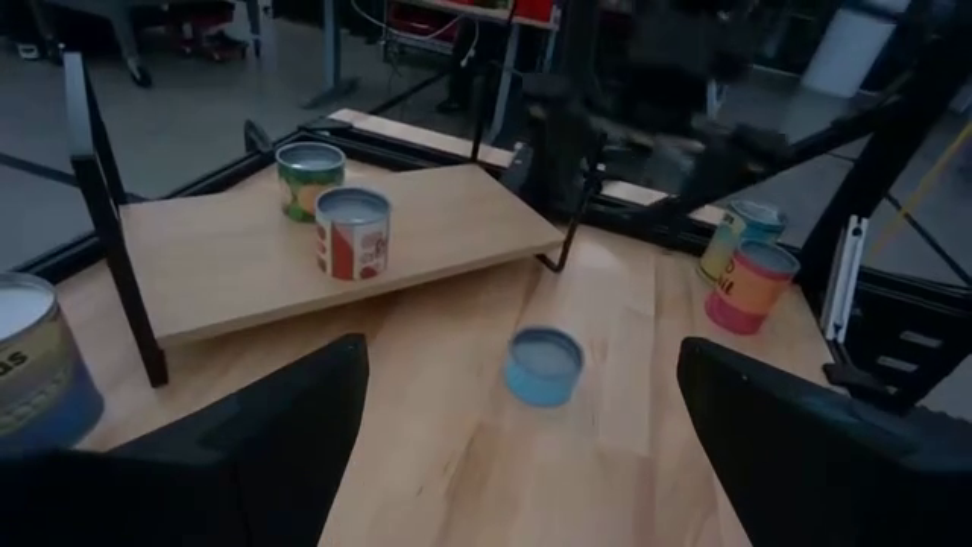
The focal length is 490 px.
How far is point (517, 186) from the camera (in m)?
0.670
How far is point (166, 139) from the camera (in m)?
2.499
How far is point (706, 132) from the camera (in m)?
0.332
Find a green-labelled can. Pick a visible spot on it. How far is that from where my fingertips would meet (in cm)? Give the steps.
Where the fingertips would meet: pixel (534, 365), depth ≈ 11.0 cm
Green-labelled can: pixel (309, 160), depth ≈ 46.7 cm
Ahead = object depth - fingertip depth = 46.7 - 11.0 = 35.7 cm
Right of the fingertips ≈ -18.1 cm
Down from the fingertips ≈ -13.2 cm
Straight-line distance = sqrt(ahead^2 + right^2 + down^2) = sqrt(35.7^2 + (-18.1)^2 + (-13.2)^2) = 42.1 cm
